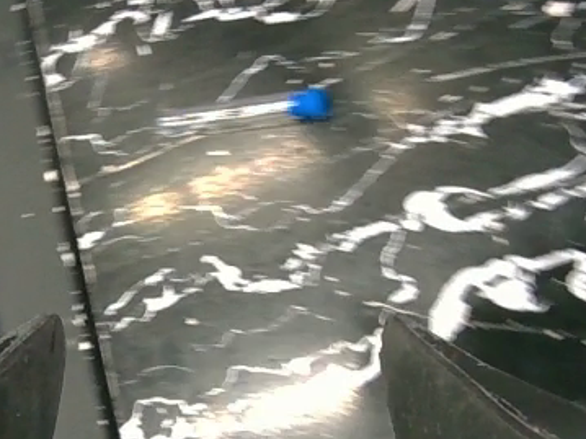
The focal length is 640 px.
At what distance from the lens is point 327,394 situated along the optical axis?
0.957 ft

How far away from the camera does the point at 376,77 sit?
30.9 cm

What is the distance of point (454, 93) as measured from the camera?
297 mm

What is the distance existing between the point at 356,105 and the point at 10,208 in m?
0.206

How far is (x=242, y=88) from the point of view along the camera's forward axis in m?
0.328

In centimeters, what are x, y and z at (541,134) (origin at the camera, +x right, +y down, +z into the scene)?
(10.4, -3.6, 28.3)

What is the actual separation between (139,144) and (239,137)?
0.058 metres

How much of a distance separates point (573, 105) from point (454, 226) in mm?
69

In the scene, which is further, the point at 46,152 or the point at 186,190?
the point at 46,152

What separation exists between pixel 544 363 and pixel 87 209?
0.238m

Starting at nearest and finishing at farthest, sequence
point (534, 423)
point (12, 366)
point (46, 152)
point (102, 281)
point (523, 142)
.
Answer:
1. point (534, 423)
2. point (12, 366)
3. point (523, 142)
4. point (102, 281)
5. point (46, 152)

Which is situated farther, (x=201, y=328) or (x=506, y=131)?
(x=201, y=328)

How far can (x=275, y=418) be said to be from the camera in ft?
0.974

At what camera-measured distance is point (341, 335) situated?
29.4cm

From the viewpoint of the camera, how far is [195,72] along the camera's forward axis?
33.8cm

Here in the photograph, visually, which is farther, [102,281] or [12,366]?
[102,281]

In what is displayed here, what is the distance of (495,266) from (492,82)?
0.081 metres

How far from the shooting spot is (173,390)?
12.35 inches

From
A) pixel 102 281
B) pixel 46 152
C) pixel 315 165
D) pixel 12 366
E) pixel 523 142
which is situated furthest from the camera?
pixel 46 152

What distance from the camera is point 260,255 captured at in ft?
1.022

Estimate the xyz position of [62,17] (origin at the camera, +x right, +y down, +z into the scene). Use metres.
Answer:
(-0.136, -0.120, 0.371)

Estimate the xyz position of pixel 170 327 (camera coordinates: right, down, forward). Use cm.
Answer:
(-6.2, 5.5, 32.0)

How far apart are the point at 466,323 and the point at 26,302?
0.232 m
